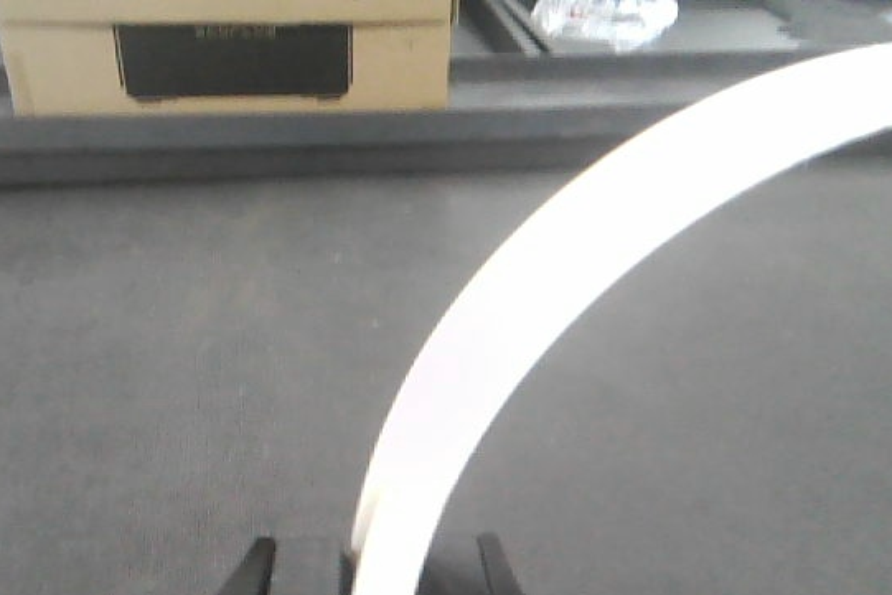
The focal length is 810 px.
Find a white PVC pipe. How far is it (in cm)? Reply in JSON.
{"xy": [511, 330], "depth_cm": 9.3}
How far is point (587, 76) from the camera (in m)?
1.136
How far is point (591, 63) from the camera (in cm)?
113.6
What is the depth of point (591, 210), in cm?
9.3
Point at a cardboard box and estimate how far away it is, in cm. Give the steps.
Location: (223, 56)
Opposite edges: (4, 57), (447, 57)
Span in pixels = 447 − 4 = 443 px
Actual span ≈ 44.5 cm
Distance = focal length × actual span ÷ span in pixels = 810 × 44.5 ÷ 443 = 81.4 cm
